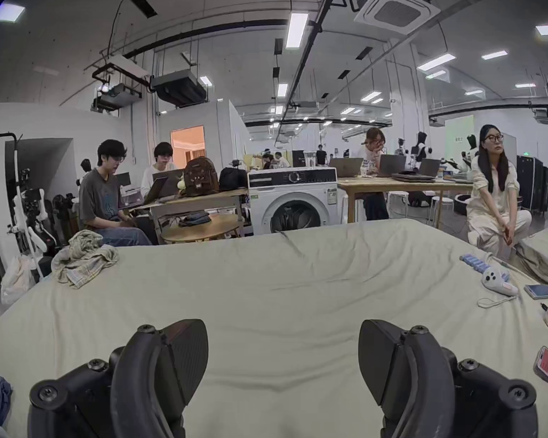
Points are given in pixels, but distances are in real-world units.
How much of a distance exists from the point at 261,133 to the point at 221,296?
25.590 feet

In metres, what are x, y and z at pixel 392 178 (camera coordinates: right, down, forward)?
(0.985, -0.349, 1.496)

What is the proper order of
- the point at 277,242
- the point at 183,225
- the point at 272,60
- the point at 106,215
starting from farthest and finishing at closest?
the point at 272,60 > the point at 183,225 > the point at 106,215 > the point at 277,242

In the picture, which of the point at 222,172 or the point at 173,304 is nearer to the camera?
the point at 173,304

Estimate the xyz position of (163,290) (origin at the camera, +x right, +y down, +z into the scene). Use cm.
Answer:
(-31.8, 19.8, 50.3)

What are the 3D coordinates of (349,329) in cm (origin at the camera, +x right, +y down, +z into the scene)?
(14.1, 20.7, 32.9)

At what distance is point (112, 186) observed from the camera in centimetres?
129.8

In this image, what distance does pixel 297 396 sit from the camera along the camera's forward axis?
0.212 metres

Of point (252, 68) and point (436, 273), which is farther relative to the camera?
point (252, 68)

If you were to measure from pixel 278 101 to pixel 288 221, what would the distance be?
7.391 m

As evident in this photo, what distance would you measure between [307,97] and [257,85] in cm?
198.9

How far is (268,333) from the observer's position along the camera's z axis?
34.4 centimetres

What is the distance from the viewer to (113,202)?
1292 mm

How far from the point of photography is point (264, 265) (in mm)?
614

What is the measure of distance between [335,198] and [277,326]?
3.416ft

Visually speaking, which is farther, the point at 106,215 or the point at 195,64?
the point at 195,64

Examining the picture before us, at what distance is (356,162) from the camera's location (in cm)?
158.3

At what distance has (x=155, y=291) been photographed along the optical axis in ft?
1.619

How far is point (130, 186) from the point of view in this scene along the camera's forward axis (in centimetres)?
456.3

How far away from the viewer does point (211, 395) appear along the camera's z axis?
215 millimetres

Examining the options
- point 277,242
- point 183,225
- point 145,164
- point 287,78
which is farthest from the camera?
point 287,78

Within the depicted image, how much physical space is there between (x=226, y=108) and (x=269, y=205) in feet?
18.000

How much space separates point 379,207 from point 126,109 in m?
6.773
